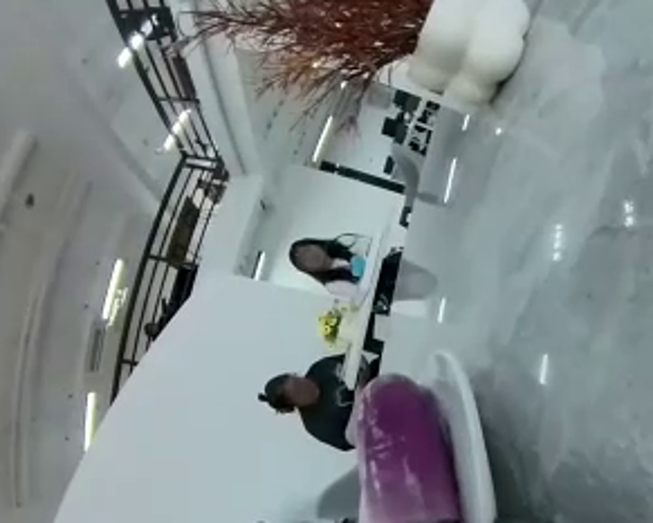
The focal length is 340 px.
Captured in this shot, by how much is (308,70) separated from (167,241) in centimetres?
557.2

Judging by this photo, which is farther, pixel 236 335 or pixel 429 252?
pixel 236 335

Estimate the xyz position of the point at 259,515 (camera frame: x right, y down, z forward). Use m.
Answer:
(-0.774, 2.118, 2.618)

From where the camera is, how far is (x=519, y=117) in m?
0.217

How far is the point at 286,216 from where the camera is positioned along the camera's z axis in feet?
20.967

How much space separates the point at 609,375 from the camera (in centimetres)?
7.0

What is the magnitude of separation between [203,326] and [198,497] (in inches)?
59.45

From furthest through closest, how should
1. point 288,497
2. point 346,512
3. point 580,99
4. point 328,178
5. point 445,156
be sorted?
point 328,178 → point 288,497 → point 346,512 → point 445,156 → point 580,99

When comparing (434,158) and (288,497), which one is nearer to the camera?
(434,158)

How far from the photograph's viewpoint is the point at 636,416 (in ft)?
0.181

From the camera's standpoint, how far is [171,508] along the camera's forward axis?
2715mm

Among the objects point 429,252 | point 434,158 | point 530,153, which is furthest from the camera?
point 434,158

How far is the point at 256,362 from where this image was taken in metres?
3.095

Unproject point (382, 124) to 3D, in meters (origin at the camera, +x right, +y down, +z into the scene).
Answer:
(1.012, -2.874, 7.286)

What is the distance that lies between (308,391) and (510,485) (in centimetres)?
193.4

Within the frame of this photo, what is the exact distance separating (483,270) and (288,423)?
3053 millimetres

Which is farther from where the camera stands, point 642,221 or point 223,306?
point 223,306

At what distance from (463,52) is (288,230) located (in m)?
6.098

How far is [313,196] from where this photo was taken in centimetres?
653.6

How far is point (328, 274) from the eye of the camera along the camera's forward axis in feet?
7.843

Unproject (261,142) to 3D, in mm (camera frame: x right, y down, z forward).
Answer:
(-888, -1548, 4842)

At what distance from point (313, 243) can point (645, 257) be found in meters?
2.342

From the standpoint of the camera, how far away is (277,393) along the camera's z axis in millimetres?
1871
